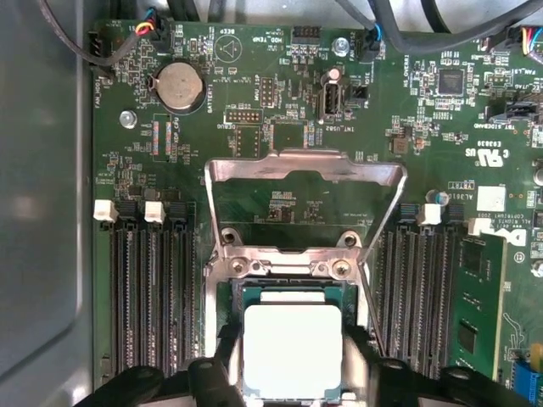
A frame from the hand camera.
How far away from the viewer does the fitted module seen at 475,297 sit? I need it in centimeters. The fitted module seen at 475,297 sits about 14.0cm away.
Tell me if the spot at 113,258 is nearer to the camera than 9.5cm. Nope
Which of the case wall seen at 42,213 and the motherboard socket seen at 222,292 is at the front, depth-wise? The case wall, it seems.
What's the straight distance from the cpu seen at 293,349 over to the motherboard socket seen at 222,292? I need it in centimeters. It's about 4.1cm.
